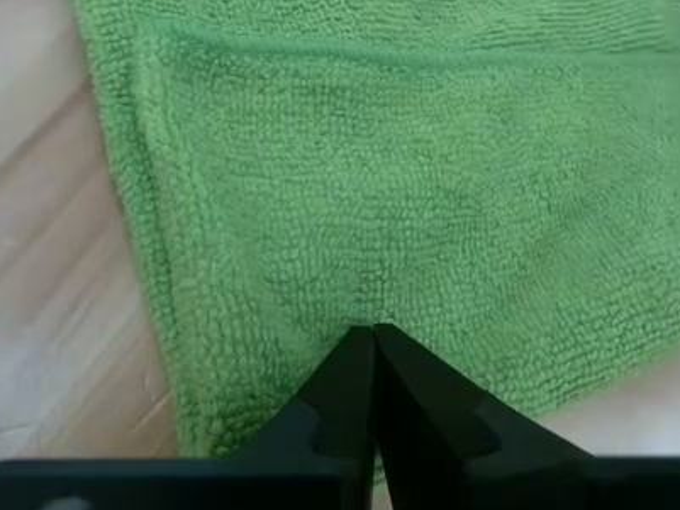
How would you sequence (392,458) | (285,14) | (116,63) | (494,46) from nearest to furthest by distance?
(392,458), (116,63), (285,14), (494,46)

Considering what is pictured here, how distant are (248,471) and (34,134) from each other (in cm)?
9.0

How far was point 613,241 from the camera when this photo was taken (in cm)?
13.4

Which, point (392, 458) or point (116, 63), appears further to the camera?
point (116, 63)

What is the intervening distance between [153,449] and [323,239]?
0.050m

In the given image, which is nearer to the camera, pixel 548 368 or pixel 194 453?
pixel 194 453

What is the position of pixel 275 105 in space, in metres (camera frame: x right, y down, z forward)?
(-0.014, -0.032, 0.119)

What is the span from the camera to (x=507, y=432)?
0.210 feet

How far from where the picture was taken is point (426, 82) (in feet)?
0.444

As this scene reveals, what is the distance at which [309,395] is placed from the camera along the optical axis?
74 mm

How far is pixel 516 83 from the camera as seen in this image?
0.145 meters

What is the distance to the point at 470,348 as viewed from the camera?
11.5 cm

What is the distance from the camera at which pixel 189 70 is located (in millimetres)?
113

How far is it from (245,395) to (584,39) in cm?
14.0

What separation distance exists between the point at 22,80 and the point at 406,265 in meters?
0.084

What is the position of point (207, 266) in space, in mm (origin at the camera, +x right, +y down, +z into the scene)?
(-24, 2, 99)

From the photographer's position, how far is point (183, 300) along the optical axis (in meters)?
0.097

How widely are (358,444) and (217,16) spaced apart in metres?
0.100

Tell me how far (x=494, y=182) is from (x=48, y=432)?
0.105 metres

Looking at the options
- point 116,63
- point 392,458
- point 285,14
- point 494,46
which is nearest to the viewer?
point 392,458

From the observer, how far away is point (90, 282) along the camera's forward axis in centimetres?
9.5

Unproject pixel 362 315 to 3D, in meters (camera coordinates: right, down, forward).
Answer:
(0.004, 0.012, 0.111)

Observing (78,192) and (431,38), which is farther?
(431,38)
